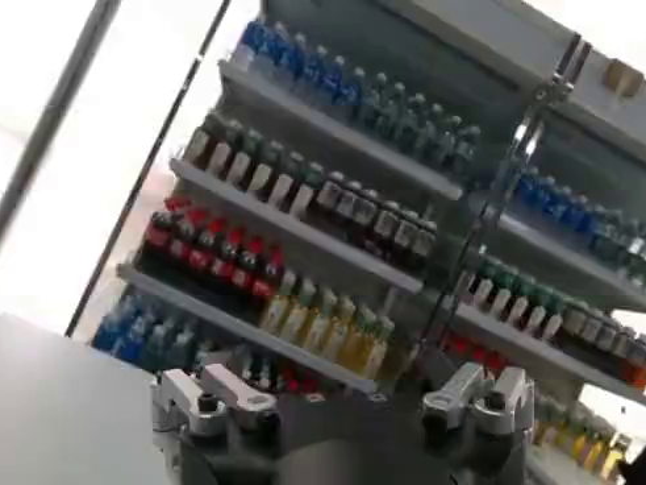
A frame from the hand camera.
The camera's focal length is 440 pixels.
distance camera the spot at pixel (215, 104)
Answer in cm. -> Its depth is about 170.8 cm.
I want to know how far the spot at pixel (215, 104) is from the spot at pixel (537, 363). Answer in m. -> Looks like 1.719 m.
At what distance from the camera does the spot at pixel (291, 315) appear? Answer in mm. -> Somewhere near 1362 mm.
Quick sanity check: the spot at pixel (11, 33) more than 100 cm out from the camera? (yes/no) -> yes
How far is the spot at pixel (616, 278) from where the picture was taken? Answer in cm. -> Its depth is about 159.1 cm.
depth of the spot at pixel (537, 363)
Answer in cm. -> It's about 186.8 cm away.
